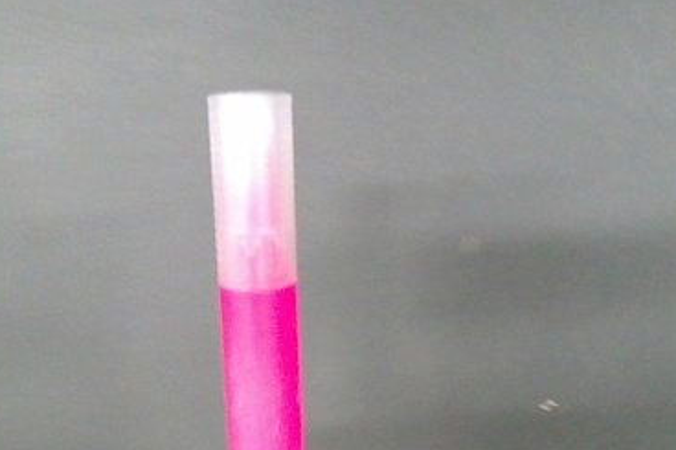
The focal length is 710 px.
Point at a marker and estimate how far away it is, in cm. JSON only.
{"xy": [256, 428], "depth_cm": 13.8}
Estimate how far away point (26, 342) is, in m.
0.28
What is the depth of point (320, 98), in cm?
26.1
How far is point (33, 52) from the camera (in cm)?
25.8
